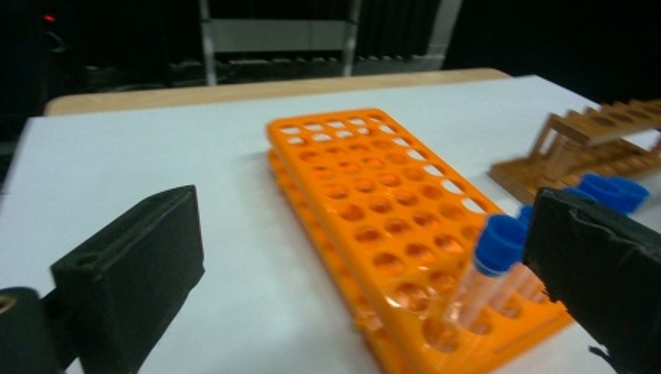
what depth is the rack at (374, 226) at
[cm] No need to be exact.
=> Around 21 centimetres.
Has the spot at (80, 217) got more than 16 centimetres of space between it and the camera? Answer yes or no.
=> Yes.
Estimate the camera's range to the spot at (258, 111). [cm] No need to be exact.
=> Around 42 centimetres.
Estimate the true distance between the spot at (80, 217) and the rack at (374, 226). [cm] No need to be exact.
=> Around 22 centimetres.
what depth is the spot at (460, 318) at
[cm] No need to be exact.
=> Around 16 centimetres.
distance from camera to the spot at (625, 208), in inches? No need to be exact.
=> Around 6 inches.
